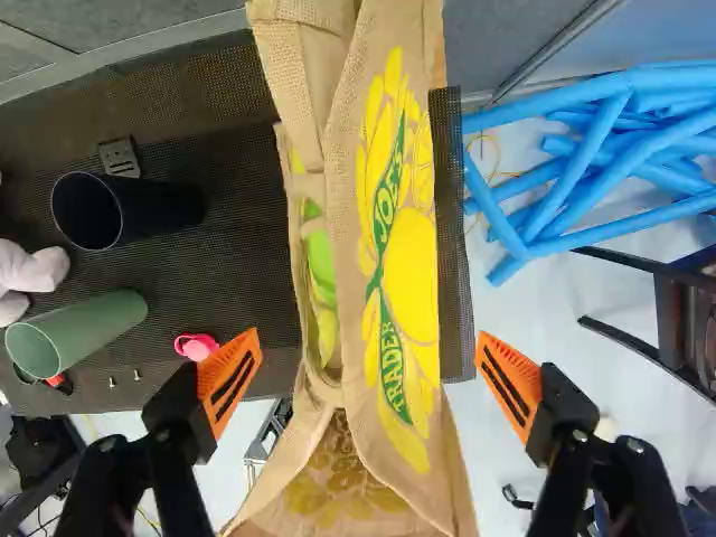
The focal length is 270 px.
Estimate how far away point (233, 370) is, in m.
0.14
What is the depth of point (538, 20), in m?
0.47
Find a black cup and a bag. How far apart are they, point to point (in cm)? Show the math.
Black cup: at (103, 212), depth ~ 33.5 cm
Bag: at (366, 459), depth ~ 19.1 cm
Offset in the image plane ~ 40.2 cm
Depth offset = 33.5 - 19.1 = 14.4 cm
Distance = sqrt(offset in the image plane**2 + depth offset**2) = sqrt(40.2**2 + 14.4**2) = 42.7 cm
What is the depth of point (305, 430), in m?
0.21
